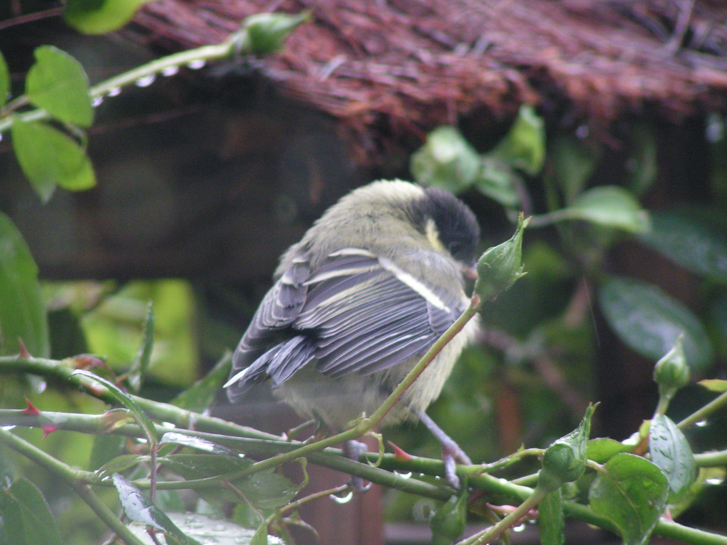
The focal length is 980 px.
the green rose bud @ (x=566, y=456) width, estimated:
1.1 centimetres.
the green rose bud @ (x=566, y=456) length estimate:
2.6 centimetres.
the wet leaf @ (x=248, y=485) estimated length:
3.9 centimetres.
